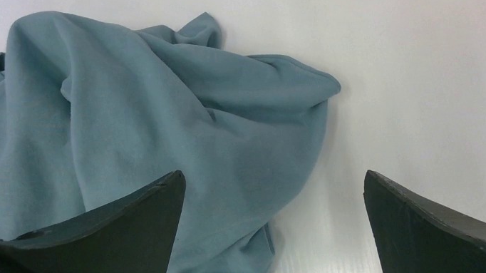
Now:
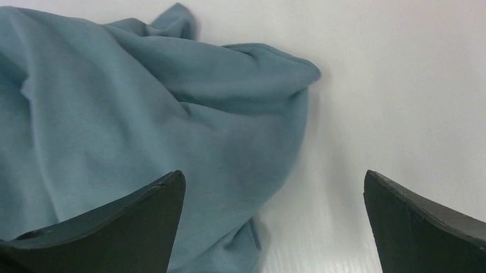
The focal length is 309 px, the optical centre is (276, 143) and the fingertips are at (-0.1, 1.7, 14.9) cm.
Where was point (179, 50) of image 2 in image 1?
[206, 58]
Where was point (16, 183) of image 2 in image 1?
[49, 176]
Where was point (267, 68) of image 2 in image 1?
[289, 80]
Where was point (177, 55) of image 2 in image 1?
[205, 63]
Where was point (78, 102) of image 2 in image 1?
[113, 104]
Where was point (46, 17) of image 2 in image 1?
[87, 23]
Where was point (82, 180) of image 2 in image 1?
[112, 177]
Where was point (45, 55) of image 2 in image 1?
[85, 58]
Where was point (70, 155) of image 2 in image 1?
[102, 153]
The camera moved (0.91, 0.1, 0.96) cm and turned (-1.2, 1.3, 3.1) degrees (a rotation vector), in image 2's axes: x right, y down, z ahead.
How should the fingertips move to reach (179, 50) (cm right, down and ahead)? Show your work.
In image 1: (206, 58)
Lens distortion: small, but the point shifts too little to triangulate reliably
Depth ≈ 23.8 cm
Right of the camera = (x - centre x) × depth / focal length = (179 - 276) × 23.8 / 309 = -7.5 cm
Down from the camera = (y - centre y) × depth / focal length = (50 - 143) × 23.8 / 309 = -7.2 cm
Offset = (right, down, depth) - fingertips = (-7.5, -7.2, 23.8) - (-0.1, 1.7, 14.9) = (-7.4, -8.9, 8.9) cm
Is that point where the fingertips would close? no
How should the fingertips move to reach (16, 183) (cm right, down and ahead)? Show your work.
In image 1: (49, 176)
Lens distortion: small
Corrected for the turn = (49, 176) rotated by (1.2, -1.3, -3.1) degrees = (41, 183)
Shift in x = 41 - 16 = 25 px
Pixels from centre = 41 - 276 = -235 px
Depth = (focal length × move right - pixels from centre × move ahead) / shift = (309 × 0.91 - (-235) × 0.96) / 25 = (281.19 - (-225.6)) / 25 = 506.79 / 25 = 20.3 cm
Right of the camera ≈ -17.4 cm
Down from the camera ≈ 2.7 cm
Offset = (right, down, depth) - fingertips = (-17.4, 2.7, 20.3) - (-0.1, 1.7, 14.9) = (-17.3, 1.0, 5.4) cm
Is that point where the fingertips would close? no
